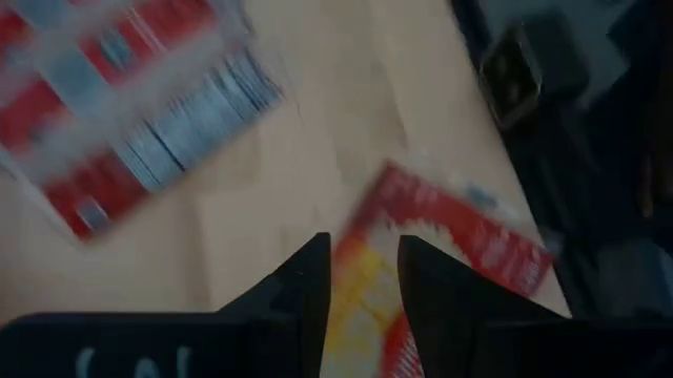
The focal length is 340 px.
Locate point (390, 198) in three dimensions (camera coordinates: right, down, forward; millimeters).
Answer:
(33, 4, 217)

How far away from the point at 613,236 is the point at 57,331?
26.1 cm

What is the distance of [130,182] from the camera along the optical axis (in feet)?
0.73

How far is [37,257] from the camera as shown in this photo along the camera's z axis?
0.22 metres

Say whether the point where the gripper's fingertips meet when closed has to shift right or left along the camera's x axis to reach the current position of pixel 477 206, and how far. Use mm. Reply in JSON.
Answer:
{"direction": "right", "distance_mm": 78}

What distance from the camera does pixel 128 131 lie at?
224 mm

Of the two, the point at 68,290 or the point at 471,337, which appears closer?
the point at 471,337

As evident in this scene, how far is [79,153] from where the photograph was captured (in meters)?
0.22

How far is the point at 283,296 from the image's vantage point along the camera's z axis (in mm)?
65

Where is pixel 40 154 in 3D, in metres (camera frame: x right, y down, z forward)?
(-0.192, -0.024, 0.216)

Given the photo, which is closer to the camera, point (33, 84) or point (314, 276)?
point (314, 276)

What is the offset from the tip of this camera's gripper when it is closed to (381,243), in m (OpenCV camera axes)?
(0.016, 0.012, 0.099)

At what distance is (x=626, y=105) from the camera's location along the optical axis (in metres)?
0.22

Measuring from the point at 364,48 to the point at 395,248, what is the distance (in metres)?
0.14

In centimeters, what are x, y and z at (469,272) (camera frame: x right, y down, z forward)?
(2.9, 1.8, 7.6)

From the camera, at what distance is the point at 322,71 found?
24.0cm

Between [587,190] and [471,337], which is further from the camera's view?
[587,190]

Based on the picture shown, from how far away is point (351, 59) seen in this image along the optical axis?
24.2cm

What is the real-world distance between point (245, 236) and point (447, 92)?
16.7cm

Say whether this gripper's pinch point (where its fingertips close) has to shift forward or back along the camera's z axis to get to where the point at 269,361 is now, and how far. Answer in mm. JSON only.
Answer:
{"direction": "back", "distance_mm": 70}

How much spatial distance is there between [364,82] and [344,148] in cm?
5.0

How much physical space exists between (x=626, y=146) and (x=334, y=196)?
0.617ft

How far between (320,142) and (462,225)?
107 mm

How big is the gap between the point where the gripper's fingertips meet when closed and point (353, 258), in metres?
0.10

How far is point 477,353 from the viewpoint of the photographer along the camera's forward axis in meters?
0.06
